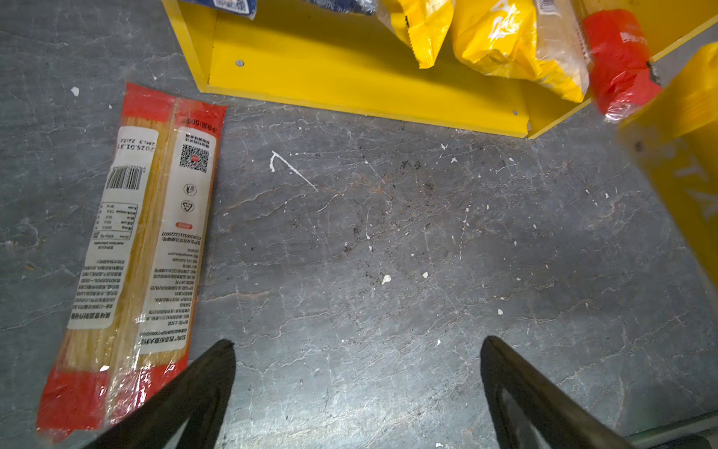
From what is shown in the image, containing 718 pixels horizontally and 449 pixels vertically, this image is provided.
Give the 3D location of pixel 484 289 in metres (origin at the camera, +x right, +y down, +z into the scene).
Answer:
(0.163, 0.079, 0.333)

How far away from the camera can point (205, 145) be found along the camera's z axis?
0.842ft

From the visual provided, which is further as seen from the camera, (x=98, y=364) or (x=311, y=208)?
(x=311, y=208)

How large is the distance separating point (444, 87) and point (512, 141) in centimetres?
14.5

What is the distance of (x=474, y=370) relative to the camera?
0.304m

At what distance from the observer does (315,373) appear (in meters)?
0.257

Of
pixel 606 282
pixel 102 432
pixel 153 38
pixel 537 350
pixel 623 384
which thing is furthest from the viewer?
pixel 606 282

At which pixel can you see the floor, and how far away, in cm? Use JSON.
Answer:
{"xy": [389, 253], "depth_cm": 30.9}

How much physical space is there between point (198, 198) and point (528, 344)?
0.419 meters

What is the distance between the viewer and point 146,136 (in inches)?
9.15

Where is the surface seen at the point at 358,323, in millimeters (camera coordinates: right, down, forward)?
(-1, 100, 280)

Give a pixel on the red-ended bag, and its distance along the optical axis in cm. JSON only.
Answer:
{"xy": [135, 249], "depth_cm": 21.3}

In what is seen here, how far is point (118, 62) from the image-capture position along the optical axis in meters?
0.274

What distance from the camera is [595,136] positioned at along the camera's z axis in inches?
19.17

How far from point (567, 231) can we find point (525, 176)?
0.104m

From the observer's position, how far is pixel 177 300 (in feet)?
0.719

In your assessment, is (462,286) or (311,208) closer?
(311,208)

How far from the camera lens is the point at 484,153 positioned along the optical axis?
1.288 ft

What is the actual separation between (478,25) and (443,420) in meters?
0.351
